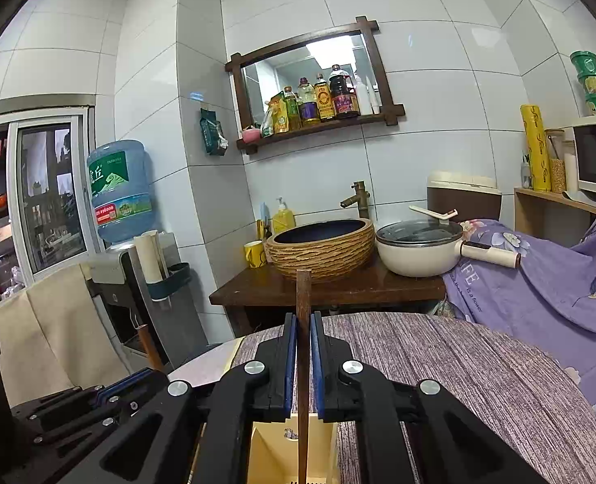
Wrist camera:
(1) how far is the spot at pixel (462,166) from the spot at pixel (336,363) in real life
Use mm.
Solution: 1125
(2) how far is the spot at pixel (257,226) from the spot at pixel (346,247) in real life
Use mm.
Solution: 626
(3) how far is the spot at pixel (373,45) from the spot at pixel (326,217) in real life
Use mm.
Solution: 855
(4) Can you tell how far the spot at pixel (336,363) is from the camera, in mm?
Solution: 79
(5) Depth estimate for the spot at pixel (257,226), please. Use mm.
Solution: 1247
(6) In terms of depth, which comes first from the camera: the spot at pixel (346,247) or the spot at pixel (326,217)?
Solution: spot at pixel (346,247)
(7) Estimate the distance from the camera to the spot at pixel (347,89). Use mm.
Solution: 857
